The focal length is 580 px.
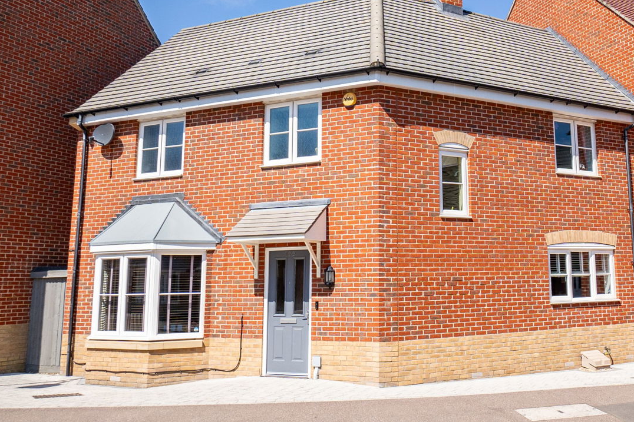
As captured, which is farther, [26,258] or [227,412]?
[26,258]

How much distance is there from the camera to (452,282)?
11.7 meters

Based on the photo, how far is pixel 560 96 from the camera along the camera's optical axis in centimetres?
1318

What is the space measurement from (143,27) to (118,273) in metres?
10.2

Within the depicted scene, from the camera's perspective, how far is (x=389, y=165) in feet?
37.8

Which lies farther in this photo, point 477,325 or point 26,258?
point 26,258

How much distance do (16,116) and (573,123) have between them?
13942 mm

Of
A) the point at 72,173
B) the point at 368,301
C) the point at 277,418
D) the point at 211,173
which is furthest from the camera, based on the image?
the point at 72,173

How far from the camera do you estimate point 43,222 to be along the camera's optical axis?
628 inches

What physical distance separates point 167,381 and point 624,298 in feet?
34.6

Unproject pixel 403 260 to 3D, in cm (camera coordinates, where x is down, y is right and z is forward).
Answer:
(97, 170, 1136)

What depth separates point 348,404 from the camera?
365 inches

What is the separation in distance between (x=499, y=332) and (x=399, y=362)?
8.17ft

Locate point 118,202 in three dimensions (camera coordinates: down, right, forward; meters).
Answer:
(-0.22, -4.66, 14.30)

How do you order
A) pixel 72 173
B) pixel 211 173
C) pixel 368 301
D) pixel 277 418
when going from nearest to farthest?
pixel 277 418 → pixel 368 301 → pixel 211 173 → pixel 72 173

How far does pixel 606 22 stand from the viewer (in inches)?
621

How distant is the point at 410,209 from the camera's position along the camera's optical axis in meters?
11.6

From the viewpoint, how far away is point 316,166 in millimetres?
12226

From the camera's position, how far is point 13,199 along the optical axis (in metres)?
15.3

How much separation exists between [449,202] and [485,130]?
1870mm

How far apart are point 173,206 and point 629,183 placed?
1103cm

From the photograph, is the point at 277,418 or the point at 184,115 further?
the point at 184,115

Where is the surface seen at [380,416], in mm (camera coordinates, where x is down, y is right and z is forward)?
(2940, 917, 8409)
